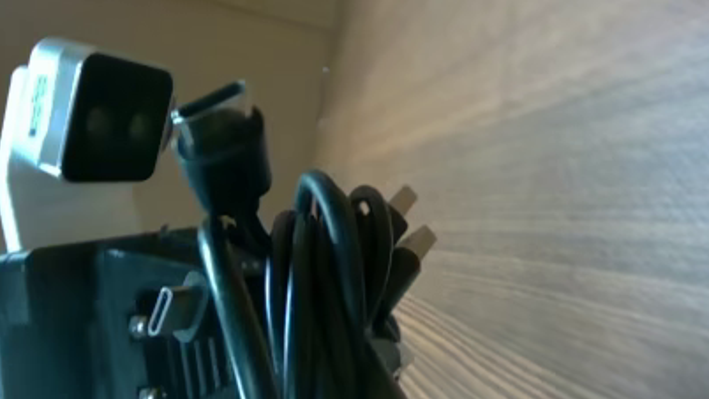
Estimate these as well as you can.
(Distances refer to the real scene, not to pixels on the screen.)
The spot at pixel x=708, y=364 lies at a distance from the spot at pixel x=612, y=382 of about 4 cm.
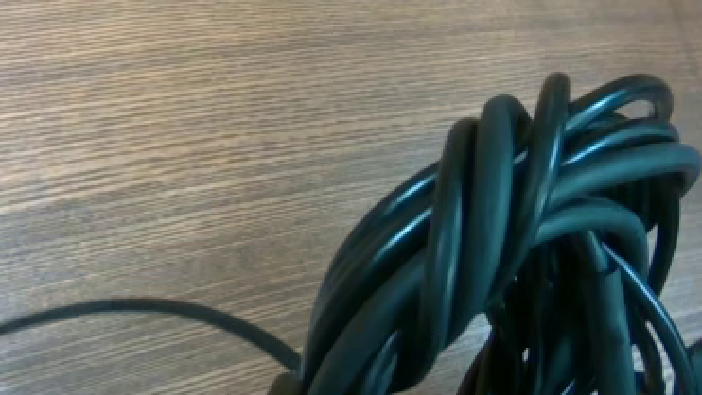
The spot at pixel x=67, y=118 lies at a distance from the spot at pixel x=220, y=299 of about 10 cm.
